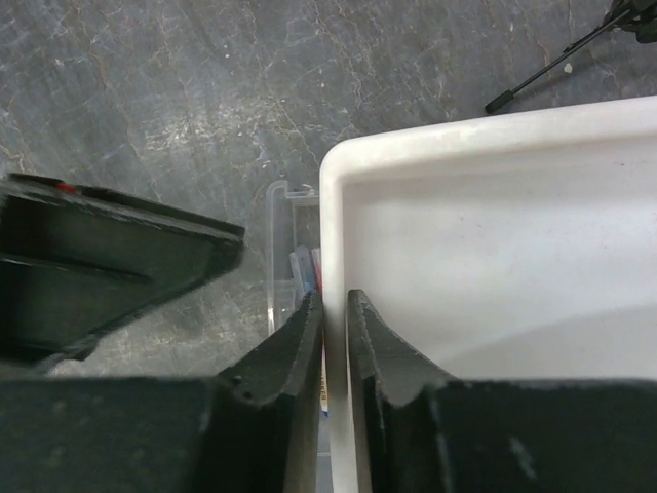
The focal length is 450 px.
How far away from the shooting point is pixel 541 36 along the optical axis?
1.119 feet

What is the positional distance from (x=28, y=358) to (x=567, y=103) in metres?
0.380

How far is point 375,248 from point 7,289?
0.123 meters

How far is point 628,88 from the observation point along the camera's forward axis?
0.343 m

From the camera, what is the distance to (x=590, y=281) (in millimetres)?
150

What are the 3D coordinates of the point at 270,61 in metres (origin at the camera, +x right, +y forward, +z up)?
(-0.045, 0.348, 0.145)

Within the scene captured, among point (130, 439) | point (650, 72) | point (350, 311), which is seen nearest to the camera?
point (130, 439)

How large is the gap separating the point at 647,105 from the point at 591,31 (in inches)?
11.83

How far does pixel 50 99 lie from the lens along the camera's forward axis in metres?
0.354

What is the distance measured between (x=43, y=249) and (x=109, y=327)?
3.4 cm

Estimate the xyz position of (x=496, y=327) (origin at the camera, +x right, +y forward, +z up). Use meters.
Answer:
(0.060, 0.156, -0.029)

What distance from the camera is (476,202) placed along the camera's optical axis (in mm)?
150

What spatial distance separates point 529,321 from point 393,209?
0.063 metres

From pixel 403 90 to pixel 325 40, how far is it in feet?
0.237

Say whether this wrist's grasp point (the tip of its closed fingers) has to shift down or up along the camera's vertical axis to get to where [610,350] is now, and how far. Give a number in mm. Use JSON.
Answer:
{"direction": "down", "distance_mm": 20}

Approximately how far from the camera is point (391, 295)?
0.156m

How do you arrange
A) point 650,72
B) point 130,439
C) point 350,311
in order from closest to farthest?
point 130,439 → point 350,311 → point 650,72

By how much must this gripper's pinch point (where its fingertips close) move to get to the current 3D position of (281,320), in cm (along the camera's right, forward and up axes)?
(-4.0, 21.3, -4.3)

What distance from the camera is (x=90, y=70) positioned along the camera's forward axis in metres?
0.351

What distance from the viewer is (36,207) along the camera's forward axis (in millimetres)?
146

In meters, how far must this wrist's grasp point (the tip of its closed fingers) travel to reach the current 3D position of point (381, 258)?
0.021

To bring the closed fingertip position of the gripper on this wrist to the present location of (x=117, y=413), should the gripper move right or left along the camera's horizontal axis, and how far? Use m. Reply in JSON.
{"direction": "left", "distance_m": 0.018}

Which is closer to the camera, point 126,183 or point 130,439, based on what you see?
point 130,439

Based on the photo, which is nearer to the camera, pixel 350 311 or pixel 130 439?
pixel 130 439

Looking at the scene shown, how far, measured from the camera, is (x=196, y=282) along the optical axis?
167mm

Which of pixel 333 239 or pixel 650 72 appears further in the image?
pixel 650 72

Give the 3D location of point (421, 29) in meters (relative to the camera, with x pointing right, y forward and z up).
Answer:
(0.073, 0.343, 0.169)
